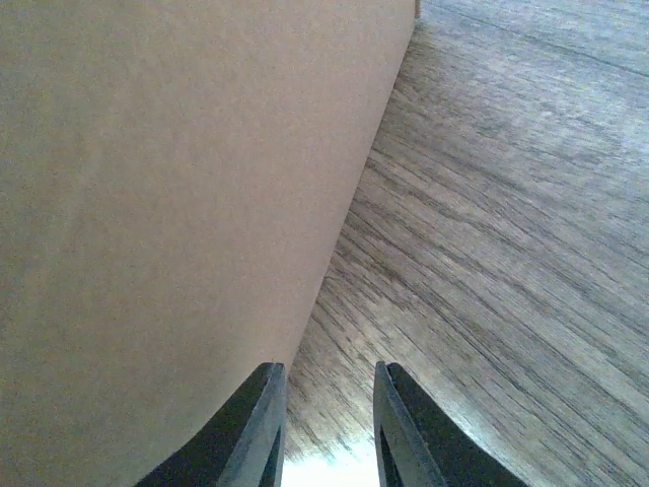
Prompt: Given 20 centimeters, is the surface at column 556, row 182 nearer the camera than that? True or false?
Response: true

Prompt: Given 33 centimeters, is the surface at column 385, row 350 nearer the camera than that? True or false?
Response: true

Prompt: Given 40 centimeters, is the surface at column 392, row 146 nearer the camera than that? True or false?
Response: true

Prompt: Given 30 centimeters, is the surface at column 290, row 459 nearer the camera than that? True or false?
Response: true

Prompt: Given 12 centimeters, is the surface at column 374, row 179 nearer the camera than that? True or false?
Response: false

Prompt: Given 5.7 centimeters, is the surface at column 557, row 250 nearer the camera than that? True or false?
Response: false

